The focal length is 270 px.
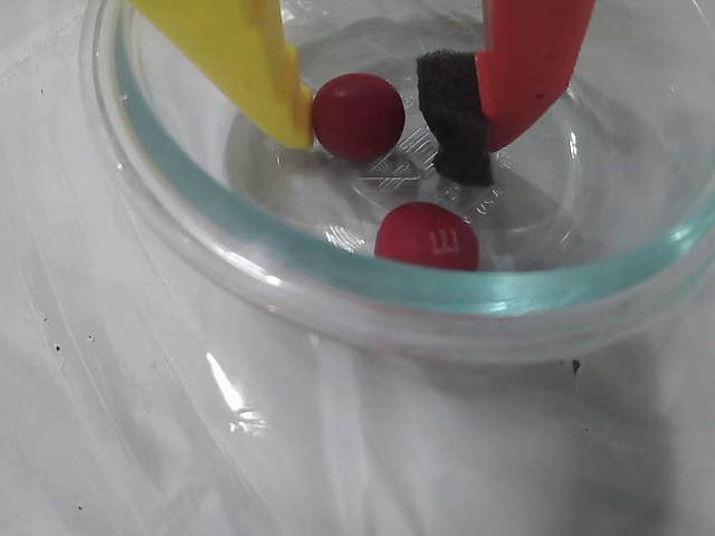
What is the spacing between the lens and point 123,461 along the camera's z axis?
99 millimetres

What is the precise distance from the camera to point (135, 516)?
94 mm

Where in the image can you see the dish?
(335, 268)

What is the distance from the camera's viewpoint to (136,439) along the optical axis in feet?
0.331

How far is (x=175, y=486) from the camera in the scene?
0.096m

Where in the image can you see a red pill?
[358,115]

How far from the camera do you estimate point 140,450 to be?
100 millimetres

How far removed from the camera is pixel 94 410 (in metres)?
0.104

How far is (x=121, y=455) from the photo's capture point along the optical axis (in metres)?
0.100
